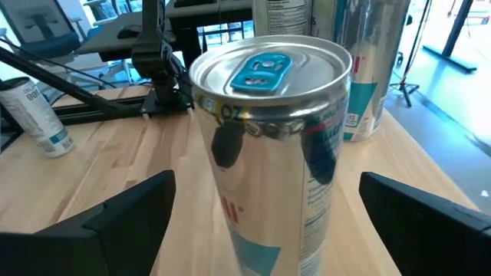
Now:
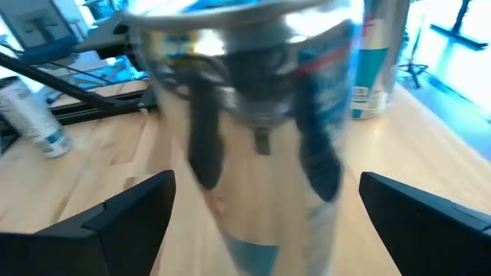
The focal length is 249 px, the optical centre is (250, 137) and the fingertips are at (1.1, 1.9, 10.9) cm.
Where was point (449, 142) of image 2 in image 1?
[423, 164]
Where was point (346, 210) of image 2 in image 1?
[334, 222]
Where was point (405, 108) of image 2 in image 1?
[391, 133]
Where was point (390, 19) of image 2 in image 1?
[380, 59]
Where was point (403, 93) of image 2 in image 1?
[390, 119]
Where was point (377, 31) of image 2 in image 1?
[368, 66]
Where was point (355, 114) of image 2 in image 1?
[347, 137]
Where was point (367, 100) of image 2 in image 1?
[357, 125]
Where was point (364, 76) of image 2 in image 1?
[355, 104]
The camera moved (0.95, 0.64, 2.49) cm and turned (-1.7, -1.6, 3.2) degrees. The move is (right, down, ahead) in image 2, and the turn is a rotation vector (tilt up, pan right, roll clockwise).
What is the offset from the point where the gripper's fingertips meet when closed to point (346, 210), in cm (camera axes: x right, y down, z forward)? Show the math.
Same point in image 1: (334, 222)
Lens distortion: small
Corrected for the turn = (334, 222) rotated by (1.7, 1.6, -3.2) degrees = (345, 210)
Parallax in x = 345 - 346 = -1 px, too small to triangulate
Depth ≈ 15.7 cm
Right of the camera = (x - centre x) × depth / focal length = (346 - 250) × 15.7 / 249 = 6.1 cm
Down from the camera = (y - centre y) × depth / focal length = (210 - 137) × 15.7 / 249 = 4.6 cm
From the fingertips = (right, down, depth) - fingertips = (6.1, 4.6, 15.7) - (1.1, 1.9, 10.9) = (5.0, 2.7, 4.8) cm
Between the fingers? no
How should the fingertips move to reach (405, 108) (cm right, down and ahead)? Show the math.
Same point in image 1: (391, 133)
Lens distortion: small
Corrected for the turn = (391, 133) rotated by (1.7, 1.6, -3.2) degrees = (400, 117)
Parallax in y = 117 - 108 = 9 px, too small to triangulate
Depth ≈ 22.3 cm
Right of the camera = (x - centre x) × depth / focal length = (405 - 250) × 22.3 / 249 = 13.9 cm
Down from the camera = (y - centre y) × depth / focal length = (108 - 137) × 22.3 / 249 = -2.6 cm
From the fingertips = (right, down, depth) - fingertips = (13.9, -2.6, 22.3) - (1.1, 1.9, 10.9) = (12.8, -4.5, 11.4) cm
Between the fingers? no
